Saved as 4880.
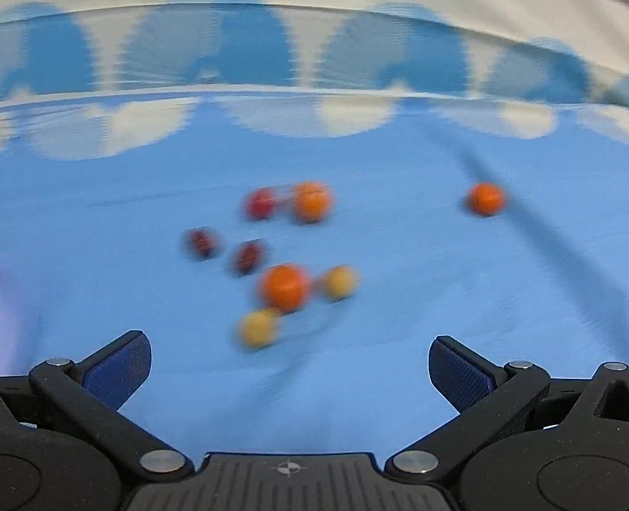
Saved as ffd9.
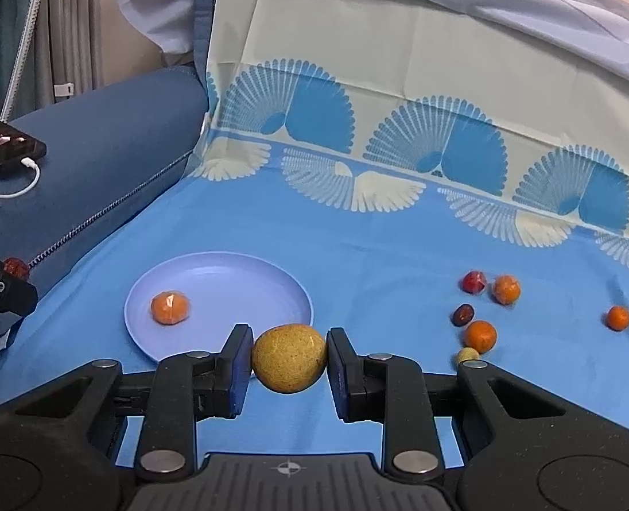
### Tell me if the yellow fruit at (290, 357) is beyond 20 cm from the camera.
no

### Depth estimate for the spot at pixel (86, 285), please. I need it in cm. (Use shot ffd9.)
~45.0 cm

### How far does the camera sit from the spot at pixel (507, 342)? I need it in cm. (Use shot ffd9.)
~46.4 cm

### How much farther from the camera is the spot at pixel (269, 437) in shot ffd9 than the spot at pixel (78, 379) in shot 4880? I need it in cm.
25.2 cm

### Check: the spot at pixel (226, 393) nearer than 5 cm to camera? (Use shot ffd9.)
no

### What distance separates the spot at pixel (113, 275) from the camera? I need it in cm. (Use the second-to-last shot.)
~33.3 cm

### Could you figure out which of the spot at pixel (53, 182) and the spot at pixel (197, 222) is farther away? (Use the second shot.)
the spot at pixel (197, 222)

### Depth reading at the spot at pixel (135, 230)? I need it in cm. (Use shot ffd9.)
~56.0 cm

